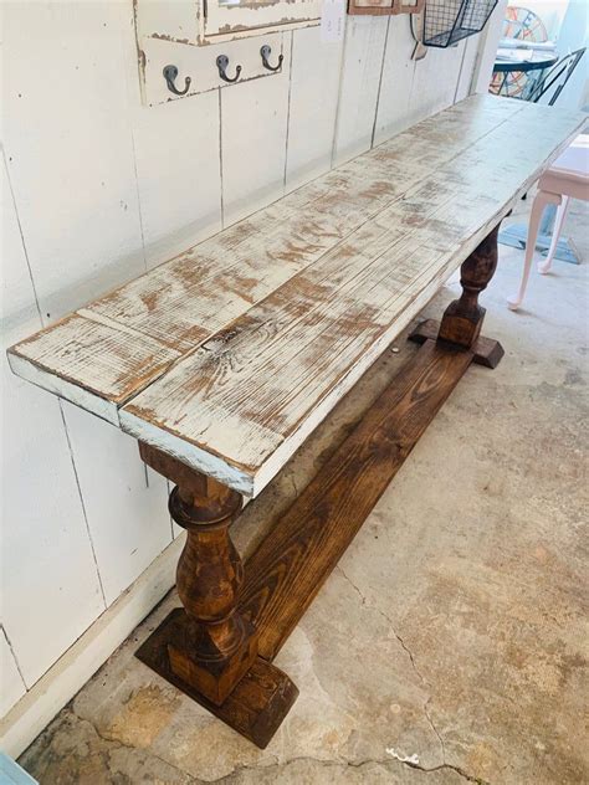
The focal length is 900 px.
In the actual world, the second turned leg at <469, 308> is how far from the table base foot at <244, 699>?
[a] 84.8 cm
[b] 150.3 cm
b
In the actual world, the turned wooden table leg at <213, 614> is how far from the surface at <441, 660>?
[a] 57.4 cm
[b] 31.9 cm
a
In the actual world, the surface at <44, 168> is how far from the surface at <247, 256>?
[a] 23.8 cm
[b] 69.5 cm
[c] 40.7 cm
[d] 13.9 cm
c
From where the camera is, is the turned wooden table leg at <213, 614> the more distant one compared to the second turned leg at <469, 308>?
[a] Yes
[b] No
b
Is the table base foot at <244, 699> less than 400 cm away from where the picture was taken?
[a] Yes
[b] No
a
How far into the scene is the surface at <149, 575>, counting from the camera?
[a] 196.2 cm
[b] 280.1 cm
a
